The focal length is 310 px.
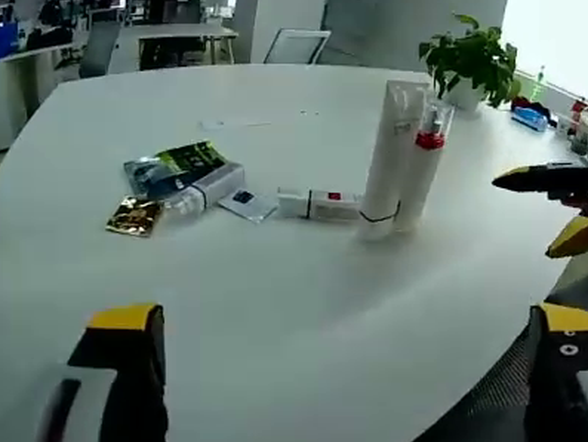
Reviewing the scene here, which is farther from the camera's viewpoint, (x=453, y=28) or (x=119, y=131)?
(x=453, y=28)

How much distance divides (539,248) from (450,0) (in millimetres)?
2767

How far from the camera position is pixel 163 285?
28.6cm

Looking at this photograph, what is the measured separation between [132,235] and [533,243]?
0.544 metres

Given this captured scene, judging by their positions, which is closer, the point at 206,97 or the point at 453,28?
the point at 206,97

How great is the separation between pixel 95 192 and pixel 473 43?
42.82 inches

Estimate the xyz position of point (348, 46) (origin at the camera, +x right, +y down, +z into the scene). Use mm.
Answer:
(603, -2053, 3256)

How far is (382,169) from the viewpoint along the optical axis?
0.305 metres

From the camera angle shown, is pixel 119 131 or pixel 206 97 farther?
pixel 206 97

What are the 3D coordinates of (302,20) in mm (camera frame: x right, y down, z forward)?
(22, -1949, 2620)

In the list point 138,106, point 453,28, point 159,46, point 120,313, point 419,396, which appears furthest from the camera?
point 159,46

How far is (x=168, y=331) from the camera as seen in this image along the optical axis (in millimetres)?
247

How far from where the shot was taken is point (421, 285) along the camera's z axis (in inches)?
12.24

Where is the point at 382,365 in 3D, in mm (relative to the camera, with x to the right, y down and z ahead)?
(69, 125, 238)

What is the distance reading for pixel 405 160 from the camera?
30.6 centimetres

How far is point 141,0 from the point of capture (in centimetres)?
358.1

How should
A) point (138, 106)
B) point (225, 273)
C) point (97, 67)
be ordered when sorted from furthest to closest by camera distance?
point (97, 67) → point (138, 106) → point (225, 273)

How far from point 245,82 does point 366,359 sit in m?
0.850

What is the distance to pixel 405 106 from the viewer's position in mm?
267

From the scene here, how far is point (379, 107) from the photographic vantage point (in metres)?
0.812

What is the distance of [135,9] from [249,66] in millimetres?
4392

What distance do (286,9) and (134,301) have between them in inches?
118.69

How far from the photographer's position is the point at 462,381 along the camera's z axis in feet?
0.715
